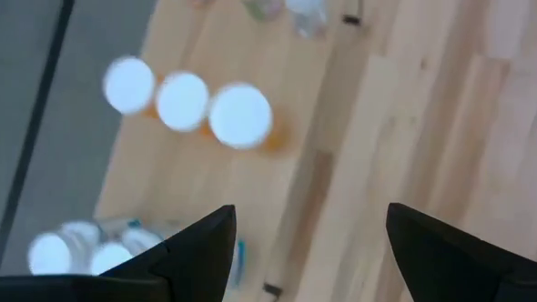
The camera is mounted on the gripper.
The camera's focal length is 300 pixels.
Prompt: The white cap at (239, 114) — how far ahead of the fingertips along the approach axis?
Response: 11.5 centimetres

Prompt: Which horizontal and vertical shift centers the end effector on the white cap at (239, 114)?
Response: Left: 4.2 centimetres / up: 1.9 centimetres

